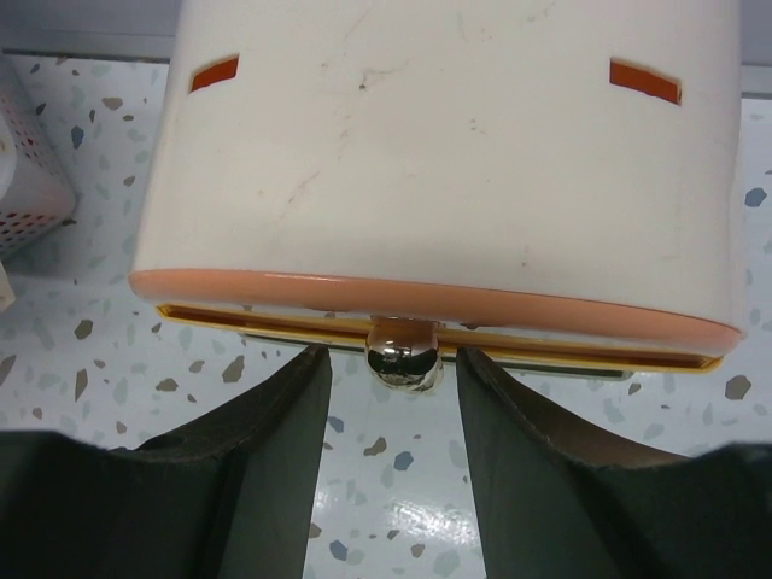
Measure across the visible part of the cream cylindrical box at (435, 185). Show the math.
True span ≈ 16.9 cm
Edges: (148, 185), (738, 185)
Span in pixels = 738 − 148 = 590 px
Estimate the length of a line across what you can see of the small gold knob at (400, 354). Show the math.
True span ≈ 2.3 cm
Edges: (366, 354), (439, 354)
Span in pixels = 439 − 366 = 73 px
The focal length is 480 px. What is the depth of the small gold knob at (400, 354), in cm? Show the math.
Distance from the camera = focal length × true span ÷ span in pixels = 480 × 2.3 ÷ 73 = 15.1 cm
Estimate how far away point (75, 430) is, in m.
0.388
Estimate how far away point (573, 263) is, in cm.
10.4
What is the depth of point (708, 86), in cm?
12.4
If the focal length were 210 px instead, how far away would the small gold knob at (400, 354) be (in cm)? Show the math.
Distance from the camera = focal length × true span ÷ span in pixels = 210 × 2.3 ÷ 73 = 6.6 cm
